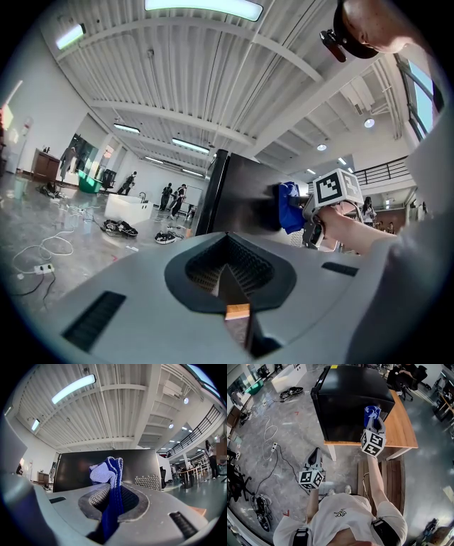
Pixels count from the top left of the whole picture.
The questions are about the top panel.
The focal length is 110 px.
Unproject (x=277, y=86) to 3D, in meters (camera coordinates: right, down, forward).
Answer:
(0.802, -1.462, 1.259)

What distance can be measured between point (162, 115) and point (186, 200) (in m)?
3.621

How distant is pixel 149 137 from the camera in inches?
145.60

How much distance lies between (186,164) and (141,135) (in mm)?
2359

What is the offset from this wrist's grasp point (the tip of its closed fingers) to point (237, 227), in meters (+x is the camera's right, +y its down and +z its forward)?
(0.023, 0.078, 0.172)

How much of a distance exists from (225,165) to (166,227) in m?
3.427

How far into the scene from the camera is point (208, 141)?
331.4cm

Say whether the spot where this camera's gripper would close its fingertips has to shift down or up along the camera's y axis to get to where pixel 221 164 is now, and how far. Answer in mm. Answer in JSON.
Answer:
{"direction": "up", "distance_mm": 98}

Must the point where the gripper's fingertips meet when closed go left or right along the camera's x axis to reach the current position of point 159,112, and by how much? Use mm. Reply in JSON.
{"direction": "left", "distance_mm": 1660}

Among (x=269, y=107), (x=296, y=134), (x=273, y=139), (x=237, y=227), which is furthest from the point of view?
(x=296, y=134)

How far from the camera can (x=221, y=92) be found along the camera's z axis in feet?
5.304

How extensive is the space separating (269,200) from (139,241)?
96.94 inches

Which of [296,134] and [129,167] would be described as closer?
[296,134]

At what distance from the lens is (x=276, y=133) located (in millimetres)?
1933

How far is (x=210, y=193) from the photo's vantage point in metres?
0.283

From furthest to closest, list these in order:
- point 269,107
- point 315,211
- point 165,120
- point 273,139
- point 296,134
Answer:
point 296,134 → point 165,120 → point 273,139 → point 269,107 → point 315,211

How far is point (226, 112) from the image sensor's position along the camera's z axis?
6.775 feet

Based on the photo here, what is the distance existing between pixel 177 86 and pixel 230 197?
2.434m

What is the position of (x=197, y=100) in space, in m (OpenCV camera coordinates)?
(-0.581, -1.634, 1.849)

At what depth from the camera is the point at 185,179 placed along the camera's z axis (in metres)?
4.870

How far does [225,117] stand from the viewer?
2.189m

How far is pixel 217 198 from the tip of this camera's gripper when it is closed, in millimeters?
179

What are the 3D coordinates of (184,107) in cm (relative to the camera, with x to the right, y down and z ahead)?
(-96.1, -165.9, 209.2)

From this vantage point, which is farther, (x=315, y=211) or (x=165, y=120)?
(x=165, y=120)

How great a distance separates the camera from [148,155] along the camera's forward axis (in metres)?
4.469

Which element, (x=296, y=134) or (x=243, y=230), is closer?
(x=243, y=230)

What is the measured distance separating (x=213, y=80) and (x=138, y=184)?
527.2 cm
